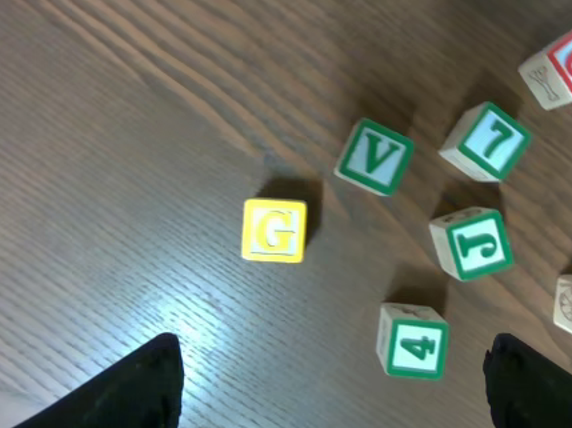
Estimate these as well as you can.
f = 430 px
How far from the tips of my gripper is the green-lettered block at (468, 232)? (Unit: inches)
Around 5.7 in
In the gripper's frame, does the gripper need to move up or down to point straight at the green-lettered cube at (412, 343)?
Down
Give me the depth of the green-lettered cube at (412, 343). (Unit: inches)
Around 8.7 in
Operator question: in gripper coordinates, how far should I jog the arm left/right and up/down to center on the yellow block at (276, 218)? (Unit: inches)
1.0 in left, 1.1 in down
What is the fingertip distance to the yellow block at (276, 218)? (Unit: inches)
Around 4.9 in
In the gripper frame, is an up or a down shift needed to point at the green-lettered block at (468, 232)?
Down
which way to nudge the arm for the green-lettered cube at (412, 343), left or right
Right
